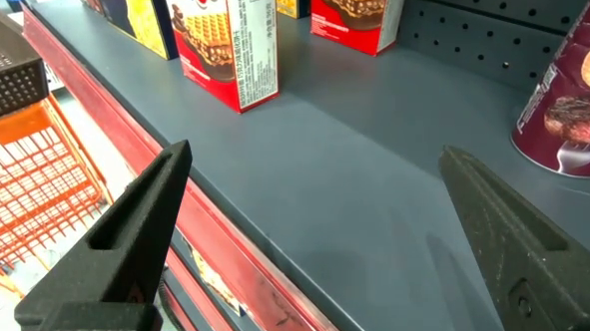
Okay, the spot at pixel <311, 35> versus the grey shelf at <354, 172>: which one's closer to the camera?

grey shelf at <354, 172>

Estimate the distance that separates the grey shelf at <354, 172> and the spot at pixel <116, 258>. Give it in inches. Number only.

7.0

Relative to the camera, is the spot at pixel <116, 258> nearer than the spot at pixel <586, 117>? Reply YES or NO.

YES

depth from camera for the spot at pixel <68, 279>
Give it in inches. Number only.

2.7

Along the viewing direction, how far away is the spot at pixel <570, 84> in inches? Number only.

8.7

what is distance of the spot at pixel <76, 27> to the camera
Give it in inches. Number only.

16.6

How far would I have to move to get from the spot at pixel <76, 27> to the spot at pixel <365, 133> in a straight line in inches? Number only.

16.1

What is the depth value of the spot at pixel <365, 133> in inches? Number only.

10.2

